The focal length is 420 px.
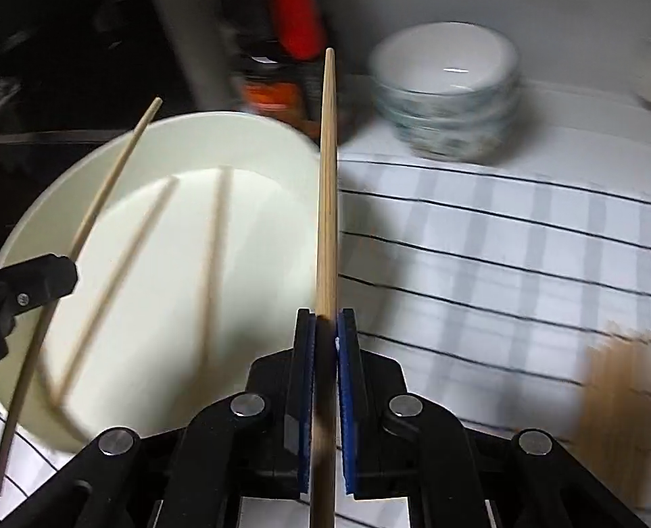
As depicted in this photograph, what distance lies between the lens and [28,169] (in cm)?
54.4

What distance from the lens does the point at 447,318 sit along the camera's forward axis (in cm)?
27.4

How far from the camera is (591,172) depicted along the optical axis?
1.063 feet

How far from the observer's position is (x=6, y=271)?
13.8cm

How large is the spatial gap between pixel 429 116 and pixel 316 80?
10.8cm

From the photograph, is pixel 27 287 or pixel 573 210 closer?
pixel 27 287

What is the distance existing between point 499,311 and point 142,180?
337 mm

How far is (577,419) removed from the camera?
21.1cm

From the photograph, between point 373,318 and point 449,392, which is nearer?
point 449,392

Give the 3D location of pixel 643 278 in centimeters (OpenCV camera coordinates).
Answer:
(24.1, 1.7, 24.9)

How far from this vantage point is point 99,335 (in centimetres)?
28.6

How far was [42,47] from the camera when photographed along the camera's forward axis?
42.4cm

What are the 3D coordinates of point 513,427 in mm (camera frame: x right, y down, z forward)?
(113, 101, 221)

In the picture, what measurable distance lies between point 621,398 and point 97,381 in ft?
1.17

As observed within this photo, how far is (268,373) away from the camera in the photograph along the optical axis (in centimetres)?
9.6

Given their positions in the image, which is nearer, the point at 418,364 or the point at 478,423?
the point at 478,423

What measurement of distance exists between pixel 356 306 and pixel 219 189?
162 mm

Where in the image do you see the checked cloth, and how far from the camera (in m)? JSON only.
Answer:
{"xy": [558, 255], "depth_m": 0.277}
